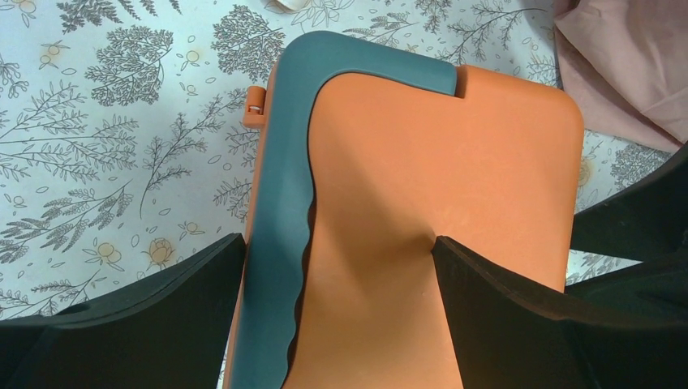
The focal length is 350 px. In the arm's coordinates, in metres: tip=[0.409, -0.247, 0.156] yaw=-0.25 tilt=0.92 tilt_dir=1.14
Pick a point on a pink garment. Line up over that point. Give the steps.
Pink garment: at (622, 44)
Where the gripper would land: (340, 242)
Gap right in the image ≈ 0.270 m
Gap up in the image ≈ 0.157 m
Image right, in the arm's axes = (cos(yaw), sin(yaw)) = (cos(-0.25), sin(-0.25)) = (0.969, -0.247)
Image up, in the arm's axes = (-sin(yaw), cos(yaw)) = (0.247, 0.969)
Move = gap right × image right + gap up × image up = 0.270 × (0.969, -0.247) + 0.157 × (0.247, 0.969) = (0.300, 0.085) m
New position = tip + move = (0.409, -0.247) + (0.300, 0.085) = (0.709, -0.162) m
Length of the move = √(0.300² + 0.085²) = 0.312 m
Lined up before moving (within 0.02 m)? 0.312 ≥ 0.02, so no
